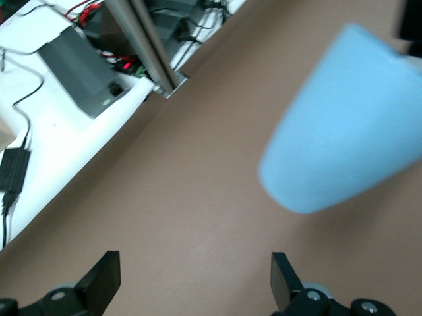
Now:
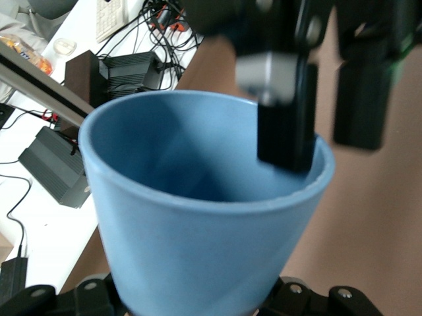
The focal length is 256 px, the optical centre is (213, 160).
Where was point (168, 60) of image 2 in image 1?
[216, 1]
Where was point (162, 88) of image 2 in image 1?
[205, 26]
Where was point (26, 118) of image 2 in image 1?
[45, 12]
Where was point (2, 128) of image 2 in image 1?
[16, 12]
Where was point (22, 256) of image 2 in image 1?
[26, 148]
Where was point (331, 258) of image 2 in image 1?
[322, 218]
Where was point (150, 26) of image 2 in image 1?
out of view
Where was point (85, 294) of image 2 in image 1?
on the gripper
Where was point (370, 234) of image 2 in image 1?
[360, 208]
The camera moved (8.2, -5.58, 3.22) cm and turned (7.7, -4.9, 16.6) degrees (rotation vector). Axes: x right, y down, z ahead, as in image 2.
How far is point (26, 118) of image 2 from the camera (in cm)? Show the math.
Match in image 1: (45, 12)
Lens distortion: small
Without the rotation = (45, 12) rotated by (-7.7, 4.9, -16.6) degrees = (56, 105)
Parallax in x = 56 - 26 = 30 px
Pixels from centre = 56 - 213 = -157 px
Depth = (focal length × move right - pixels from centre × move ahead) / parallax = (256 × 8.2 - (-157) × 3.22) / 30 = (2099.2 - (-505.54)) / 30 = 2604.74 / 30 = 86.8 cm
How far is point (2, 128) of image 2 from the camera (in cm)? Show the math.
Match in image 1: (16, 12)
Lens distortion: small
Without the rotation = (16, 12) rotated by (-7.7, 4.9, -16.6) degrees = (32, 113)
Parallax in x = 32 - 2 = 30 px
Pixels from centre = 32 - 213 = -181 px
Depth = (focal length × move right - pixels from centre × move ahead) / parallax = (256 × 8.2 - (-181) × 3.22) / 30 = (2099.2 - (-582.82)) / 30 = 2682.02 / 30 = 89.4 cm
